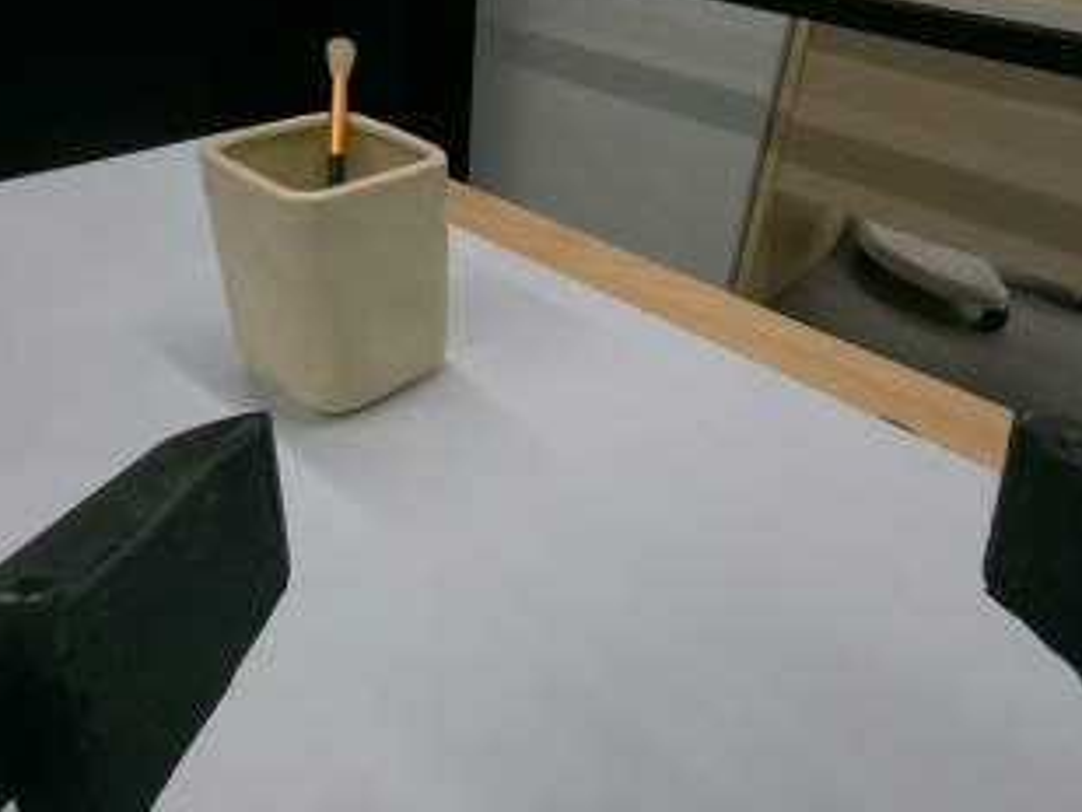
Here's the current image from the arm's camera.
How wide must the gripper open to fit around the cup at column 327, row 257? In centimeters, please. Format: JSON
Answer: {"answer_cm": 9.5}
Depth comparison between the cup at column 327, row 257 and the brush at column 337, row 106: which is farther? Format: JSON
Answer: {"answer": "brush"}
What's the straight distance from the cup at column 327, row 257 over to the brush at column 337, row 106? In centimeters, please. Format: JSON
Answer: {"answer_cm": 8.8}
